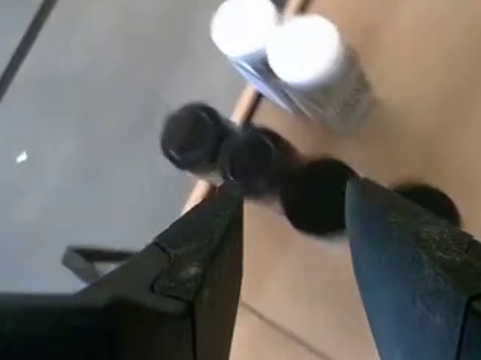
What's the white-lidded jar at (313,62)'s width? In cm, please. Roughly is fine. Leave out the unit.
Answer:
4
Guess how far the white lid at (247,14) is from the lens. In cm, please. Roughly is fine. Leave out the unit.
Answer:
31
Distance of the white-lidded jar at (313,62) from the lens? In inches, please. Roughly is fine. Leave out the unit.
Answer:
11
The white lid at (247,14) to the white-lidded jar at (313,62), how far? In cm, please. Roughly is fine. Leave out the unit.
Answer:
6
